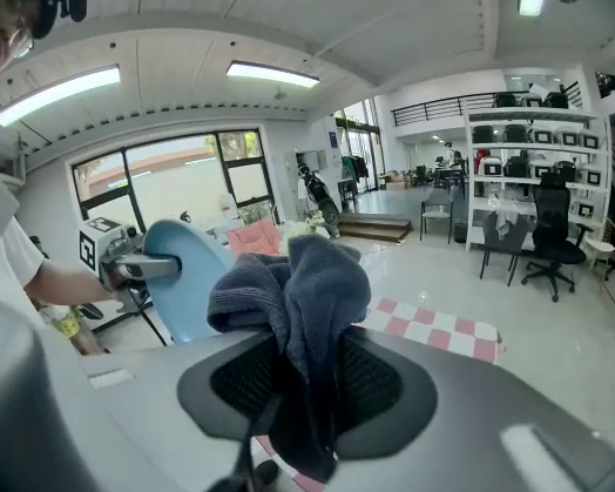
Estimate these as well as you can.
* **closest between point (215, 222) and point (330, 150):** point (215, 222)
* **depth order point (229, 289) vs point (391, 246) - farther:** point (391, 246)
* **sensor-to-point (278, 130) distance:** 3.4 m
